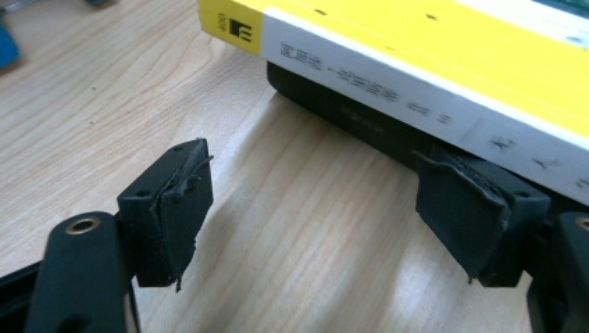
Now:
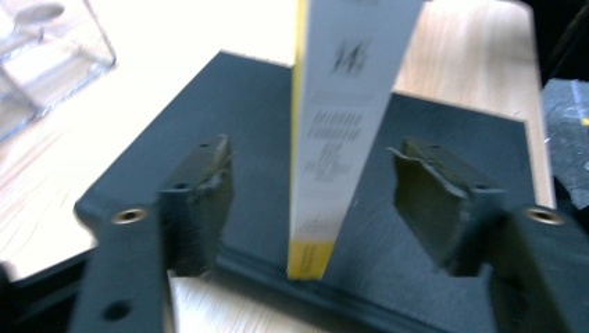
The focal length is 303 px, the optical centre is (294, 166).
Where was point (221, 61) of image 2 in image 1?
out of view
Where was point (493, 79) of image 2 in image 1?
out of view
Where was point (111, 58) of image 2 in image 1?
out of view
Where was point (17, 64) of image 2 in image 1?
out of view
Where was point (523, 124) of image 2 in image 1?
out of view
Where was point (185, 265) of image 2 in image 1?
on the gripper
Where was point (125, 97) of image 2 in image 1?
out of view
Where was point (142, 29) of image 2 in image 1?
out of view
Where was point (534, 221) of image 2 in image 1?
on the gripper
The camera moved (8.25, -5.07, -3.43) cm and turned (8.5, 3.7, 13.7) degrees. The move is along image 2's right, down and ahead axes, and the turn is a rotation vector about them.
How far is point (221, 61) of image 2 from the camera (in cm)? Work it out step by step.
In image 1: out of view, so can't triangulate
Depth by eye ≈ 21.6 cm
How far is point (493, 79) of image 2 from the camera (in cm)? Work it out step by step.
In image 1: out of view, so can't triangulate
Depth by eye ≈ 27.0 cm
